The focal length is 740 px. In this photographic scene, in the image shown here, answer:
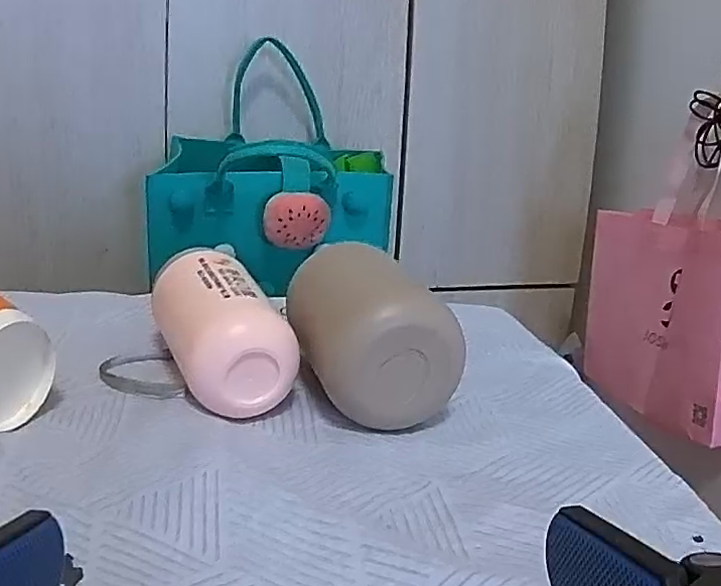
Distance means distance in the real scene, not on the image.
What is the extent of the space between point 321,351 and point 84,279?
0.756m

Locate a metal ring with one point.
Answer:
[138, 378]

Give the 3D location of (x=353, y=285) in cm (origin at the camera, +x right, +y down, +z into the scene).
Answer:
(-0.3, -0.4, 38.8)

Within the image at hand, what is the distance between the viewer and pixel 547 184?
1207 mm

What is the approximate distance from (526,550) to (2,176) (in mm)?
912

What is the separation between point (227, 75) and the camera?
100.7cm

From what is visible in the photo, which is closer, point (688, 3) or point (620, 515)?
point (620, 515)

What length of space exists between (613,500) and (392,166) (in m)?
0.843

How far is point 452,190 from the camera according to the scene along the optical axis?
1160 mm

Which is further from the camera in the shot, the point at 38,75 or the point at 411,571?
the point at 38,75

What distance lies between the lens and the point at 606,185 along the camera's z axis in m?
1.226

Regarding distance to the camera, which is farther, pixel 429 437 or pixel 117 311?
pixel 117 311

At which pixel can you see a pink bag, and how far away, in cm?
(677, 325), 89.9 cm

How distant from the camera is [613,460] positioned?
1.208ft

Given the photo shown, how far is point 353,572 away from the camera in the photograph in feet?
0.872

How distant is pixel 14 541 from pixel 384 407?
0.272 meters

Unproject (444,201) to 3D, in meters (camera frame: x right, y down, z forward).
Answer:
(0.132, -0.142, 1.161)

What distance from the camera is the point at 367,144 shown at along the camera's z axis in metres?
1.097

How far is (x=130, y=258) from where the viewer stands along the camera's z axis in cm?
104.1
